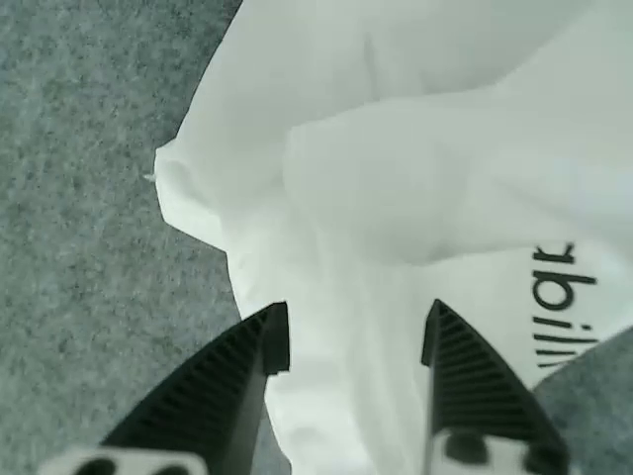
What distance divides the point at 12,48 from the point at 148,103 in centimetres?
6.9

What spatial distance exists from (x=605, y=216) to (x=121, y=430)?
0.567 feet

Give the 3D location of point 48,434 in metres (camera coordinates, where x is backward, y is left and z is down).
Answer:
(-0.226, 0.135, 0.100)

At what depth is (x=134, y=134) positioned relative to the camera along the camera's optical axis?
0.638ft

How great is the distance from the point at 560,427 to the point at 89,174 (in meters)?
0.231

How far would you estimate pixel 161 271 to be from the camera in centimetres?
20.2

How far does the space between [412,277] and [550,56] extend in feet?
0.316

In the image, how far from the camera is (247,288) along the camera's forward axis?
0.646ft

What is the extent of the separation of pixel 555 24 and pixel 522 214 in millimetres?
70

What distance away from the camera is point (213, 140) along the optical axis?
0.190m

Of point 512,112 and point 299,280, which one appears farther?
point 299,280

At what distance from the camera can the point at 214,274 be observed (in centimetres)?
19.9

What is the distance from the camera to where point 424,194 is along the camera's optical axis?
0.176 meters

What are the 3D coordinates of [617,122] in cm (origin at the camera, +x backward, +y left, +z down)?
(-16.5, -11.2, -4.3)

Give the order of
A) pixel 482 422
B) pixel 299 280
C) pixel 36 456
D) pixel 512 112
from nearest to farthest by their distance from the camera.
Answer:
pixel 482 422 < pixel 512 112 < pixel 299 280 < pixel 36 456

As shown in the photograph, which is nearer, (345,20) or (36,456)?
(345,20)

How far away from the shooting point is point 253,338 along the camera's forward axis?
11.3cm

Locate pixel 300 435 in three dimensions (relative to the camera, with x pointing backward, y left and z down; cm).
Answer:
(-20.3, 0.7, 8.9)

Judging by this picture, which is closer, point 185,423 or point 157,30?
point 185,423

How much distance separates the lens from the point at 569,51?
0.165m

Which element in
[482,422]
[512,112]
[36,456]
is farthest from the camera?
[36,456]

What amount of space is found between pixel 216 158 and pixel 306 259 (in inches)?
2.27

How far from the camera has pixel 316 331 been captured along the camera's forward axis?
7.60 inches
